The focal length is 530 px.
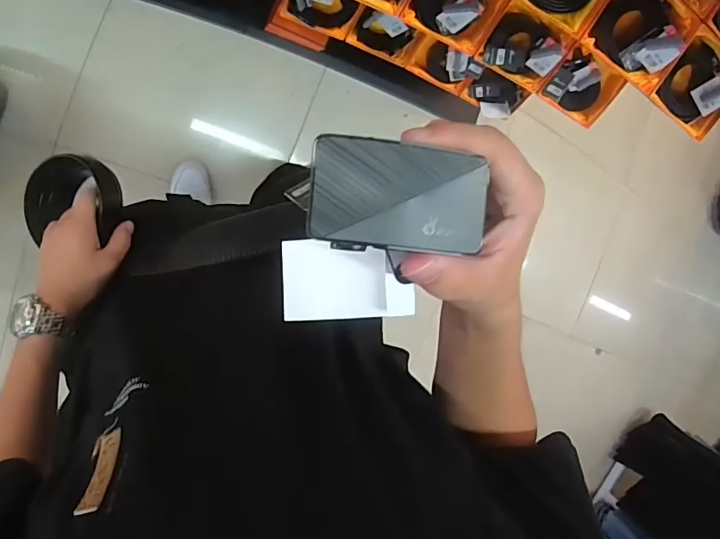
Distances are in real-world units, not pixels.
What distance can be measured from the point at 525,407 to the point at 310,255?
221 millimetres

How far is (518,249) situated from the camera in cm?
24.8

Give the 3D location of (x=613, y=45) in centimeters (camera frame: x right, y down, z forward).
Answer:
(35.4, -29.8, 61.7)

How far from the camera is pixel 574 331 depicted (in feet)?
6.353

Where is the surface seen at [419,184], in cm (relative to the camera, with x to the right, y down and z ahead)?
(2.3, -3.2, 19.8)

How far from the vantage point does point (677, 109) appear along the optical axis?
0.687 metres

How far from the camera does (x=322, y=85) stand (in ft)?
4.744

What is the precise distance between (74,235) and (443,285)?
381 mm

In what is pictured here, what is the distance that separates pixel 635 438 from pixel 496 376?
2.355 metres

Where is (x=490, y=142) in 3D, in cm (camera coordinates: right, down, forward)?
(5.5, -5.2, 21.2)

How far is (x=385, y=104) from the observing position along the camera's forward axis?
1486 millimetres

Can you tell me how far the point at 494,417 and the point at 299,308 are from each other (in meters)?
0.184

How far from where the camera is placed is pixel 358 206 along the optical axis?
0.643ft

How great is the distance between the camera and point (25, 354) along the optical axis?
392mm

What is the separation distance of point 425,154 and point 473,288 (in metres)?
0.061

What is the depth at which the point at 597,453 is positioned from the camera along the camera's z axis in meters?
2.205

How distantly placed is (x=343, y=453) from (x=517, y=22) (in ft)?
2.531

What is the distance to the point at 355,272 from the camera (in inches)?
11.37
